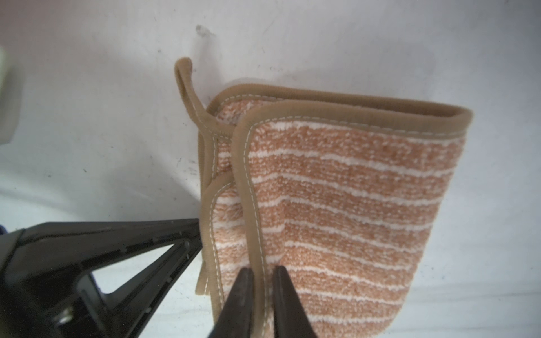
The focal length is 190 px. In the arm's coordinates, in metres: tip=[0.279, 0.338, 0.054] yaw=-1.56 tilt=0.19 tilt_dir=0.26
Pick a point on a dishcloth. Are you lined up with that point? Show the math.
Dishcloth: pixel (337, 204)
Going straight down, the gripper lands at: (266, 276)
Error right in the image: about 0.034 m
Error up in the image: about 0.034 m
Image right, in the arm's axes = (cos(yaw), sin(yaw)) = (cos(-1.56), sin(-1.56)) = (0.011, -1.000)
Image up, in the arm's axes = (-sin(yaw), cos(yaw)) = (1.000, 0.011)
Move = error right * image right + error up * image up = 0.034 * (0.011, -1.000) + 0.034 * (1.000, 0.011) = (0.034, -0.034) m
Target = tip + move = (0.279, 0.338) + (0.034, -0.034) = (0.313, 0.304) m
Length of the move = sqrt(0.034^2 + (-0.034)^2) = 0.048 m
Lined up (within 0.02 m)? 0.048 >= 0.02, so no
